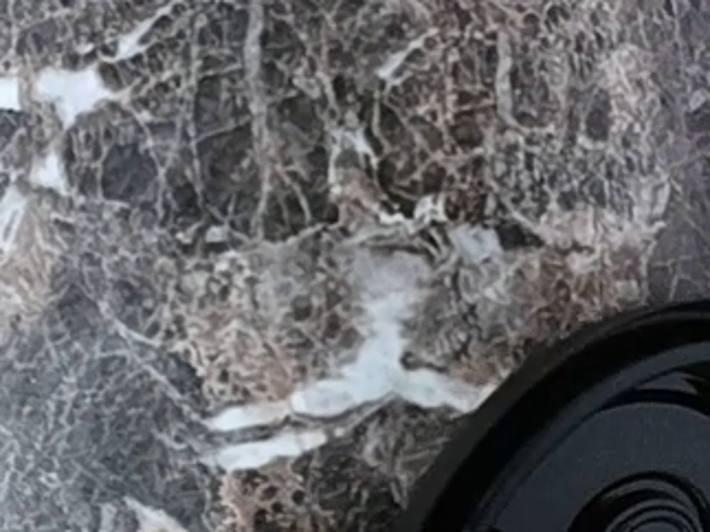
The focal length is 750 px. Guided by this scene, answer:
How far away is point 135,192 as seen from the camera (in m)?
0.10

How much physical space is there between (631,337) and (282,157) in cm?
5.5

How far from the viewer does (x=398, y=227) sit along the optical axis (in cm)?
10.5

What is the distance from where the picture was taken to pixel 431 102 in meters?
0.10

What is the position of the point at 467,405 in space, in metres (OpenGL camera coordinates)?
(0.016, -0.020, -0.107)

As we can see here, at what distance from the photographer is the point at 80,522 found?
0.10 m

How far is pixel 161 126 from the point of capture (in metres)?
0.10

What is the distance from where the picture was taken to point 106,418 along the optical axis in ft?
0.33

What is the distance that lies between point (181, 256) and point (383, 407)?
0.116 ft

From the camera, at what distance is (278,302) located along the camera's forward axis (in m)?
0.10

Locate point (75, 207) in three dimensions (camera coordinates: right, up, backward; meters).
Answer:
(-0.039, 0.008, -0.100)

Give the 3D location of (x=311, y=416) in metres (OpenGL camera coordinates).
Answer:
(-0.006, -0.021, -0.104)

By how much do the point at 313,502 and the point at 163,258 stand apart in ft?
0.13

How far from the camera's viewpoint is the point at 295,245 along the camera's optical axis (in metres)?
0.10

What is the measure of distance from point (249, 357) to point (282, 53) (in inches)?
1.68

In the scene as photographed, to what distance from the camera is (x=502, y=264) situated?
0.350 ft

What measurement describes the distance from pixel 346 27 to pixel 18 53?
0.05 metres
